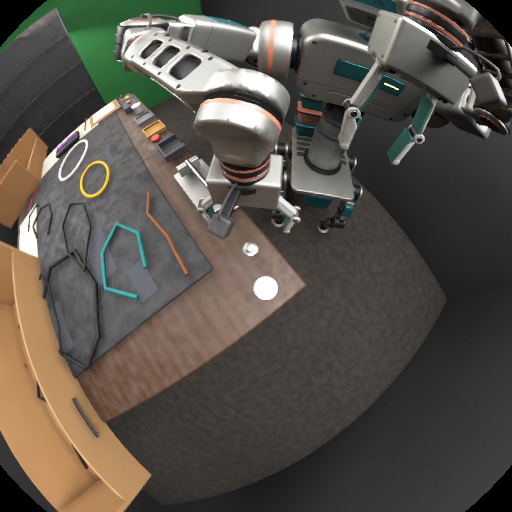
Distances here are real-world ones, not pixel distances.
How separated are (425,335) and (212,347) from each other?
66.71 inches

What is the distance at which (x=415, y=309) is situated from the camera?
1.195 m

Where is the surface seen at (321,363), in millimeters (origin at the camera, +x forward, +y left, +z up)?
(1115, -425, -697)

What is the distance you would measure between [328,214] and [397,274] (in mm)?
732

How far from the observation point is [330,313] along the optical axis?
120.8cm

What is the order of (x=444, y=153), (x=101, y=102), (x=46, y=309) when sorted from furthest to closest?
(x=101, y=102) > (x=444, y=153) > (x=46, y=309)

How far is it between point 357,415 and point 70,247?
6.419 feet

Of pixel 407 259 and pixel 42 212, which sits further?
pixel 407 259

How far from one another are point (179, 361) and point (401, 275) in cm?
158.3

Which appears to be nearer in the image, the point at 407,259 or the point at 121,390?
the point at 121,390

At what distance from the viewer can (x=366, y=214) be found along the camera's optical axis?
1.415 meters

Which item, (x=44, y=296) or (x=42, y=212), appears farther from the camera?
(x=42, y=212)

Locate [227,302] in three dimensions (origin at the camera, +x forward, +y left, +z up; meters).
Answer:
(0.530, 0.078, -0.127)

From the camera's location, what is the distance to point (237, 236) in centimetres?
58.3

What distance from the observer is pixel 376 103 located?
16.14 inches

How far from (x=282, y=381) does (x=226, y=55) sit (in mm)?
1508

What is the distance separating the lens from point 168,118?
177.9cm

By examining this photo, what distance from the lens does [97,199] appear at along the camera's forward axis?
2.038ft

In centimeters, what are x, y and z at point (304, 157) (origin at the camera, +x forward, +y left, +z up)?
(86.5, -23.5, 47.7)

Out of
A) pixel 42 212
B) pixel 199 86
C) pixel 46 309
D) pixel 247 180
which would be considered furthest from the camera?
pixel 42 212

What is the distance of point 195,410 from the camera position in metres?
1.015

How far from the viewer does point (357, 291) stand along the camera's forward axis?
124.6 centimetres

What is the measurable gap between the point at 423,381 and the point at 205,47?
6.019 feet
